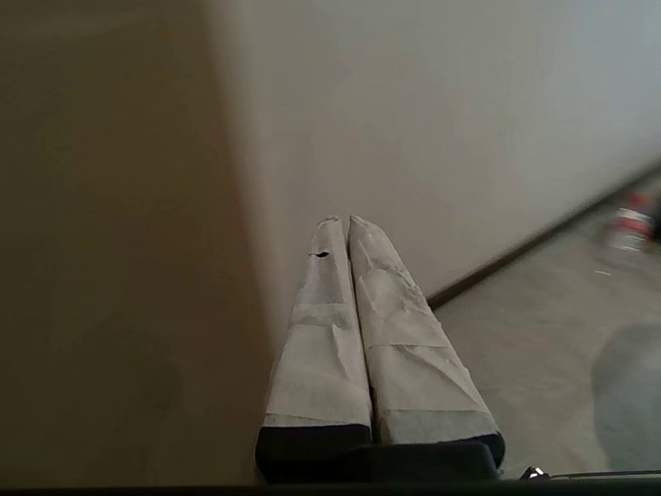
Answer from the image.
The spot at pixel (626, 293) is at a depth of 0.915 meters.
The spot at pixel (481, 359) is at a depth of 0.817 meters.
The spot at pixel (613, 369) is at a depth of 0.804 meters.
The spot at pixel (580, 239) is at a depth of 1.015 meters.
